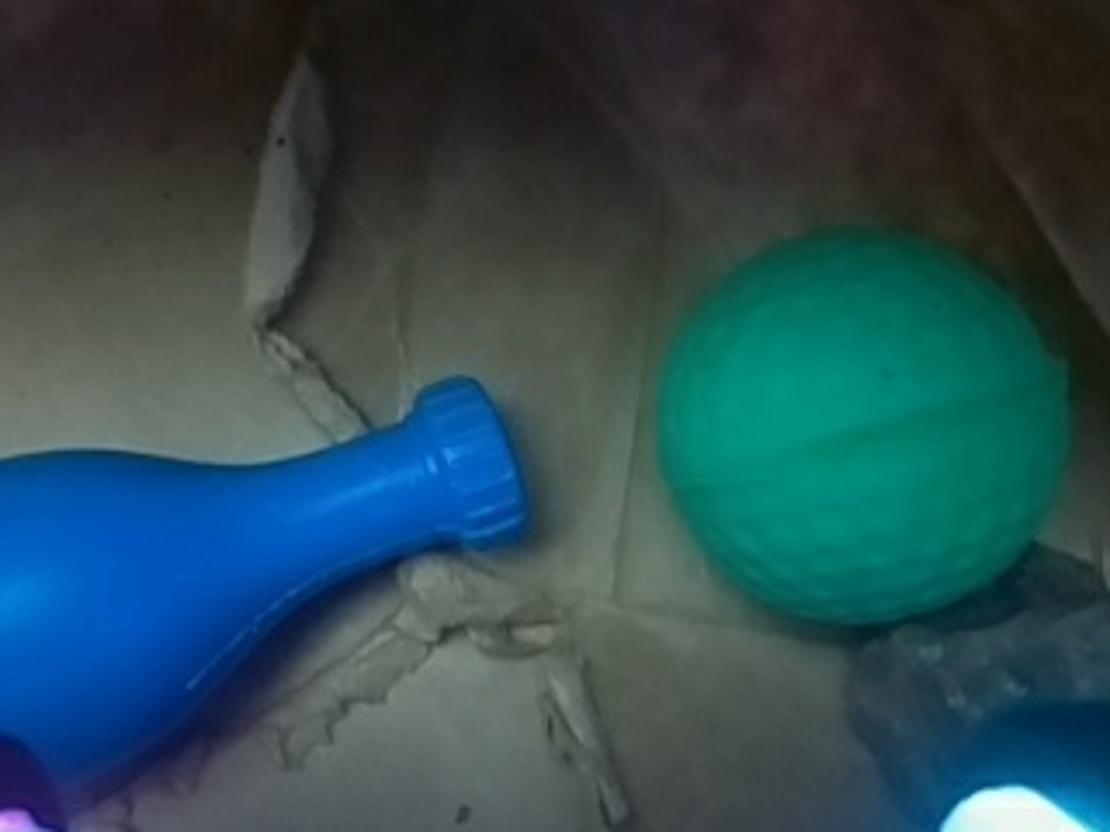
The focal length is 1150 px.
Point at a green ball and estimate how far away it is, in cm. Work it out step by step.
Pixel: (858, 424)
Edge pixels: (657, 428), (1070, 428)
Apparent span = 1070 - 657 = 413 px
Real span ≈ 4.0 cm
Distance from the camera = focal length * real span / apparent span = 1150 * 4.0 / 413 = 11.1 cm
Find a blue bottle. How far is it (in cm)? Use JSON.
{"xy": [12, 598], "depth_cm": 10.5}
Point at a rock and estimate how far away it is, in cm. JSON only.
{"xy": [1025, 663], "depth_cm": 10.4}
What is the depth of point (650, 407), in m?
0.13
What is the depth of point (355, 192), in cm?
13.7
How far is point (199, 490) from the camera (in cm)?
11.3
